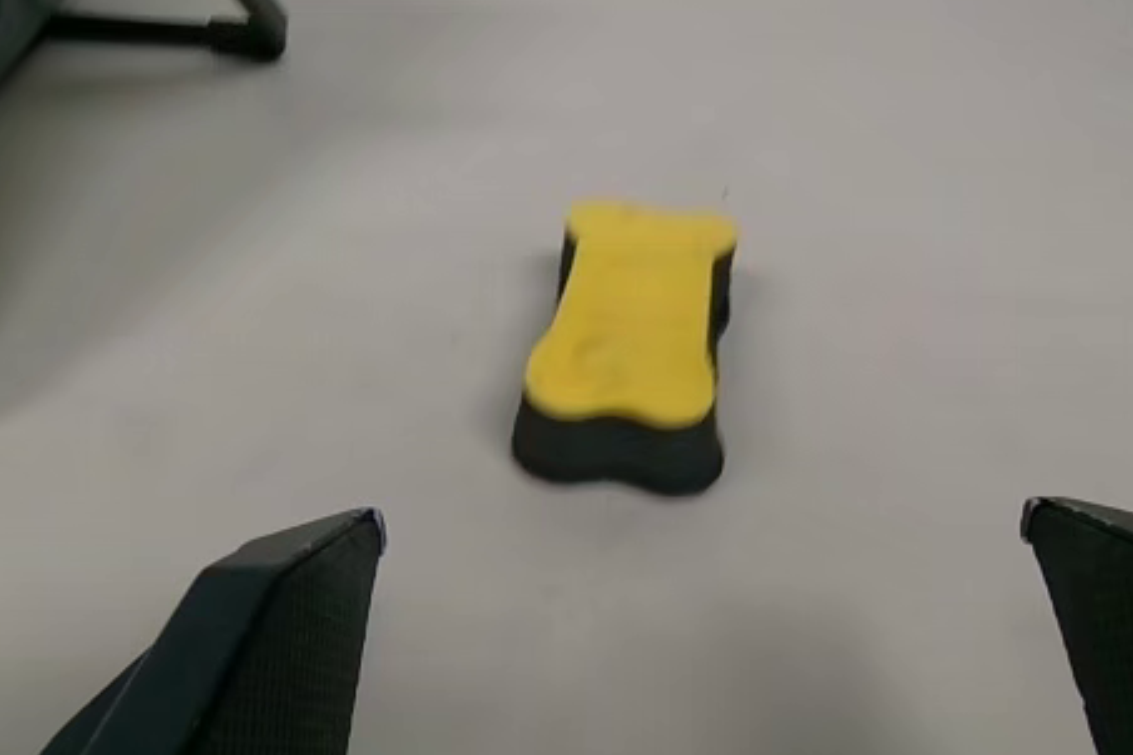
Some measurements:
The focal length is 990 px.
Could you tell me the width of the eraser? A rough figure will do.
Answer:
3 centimeters
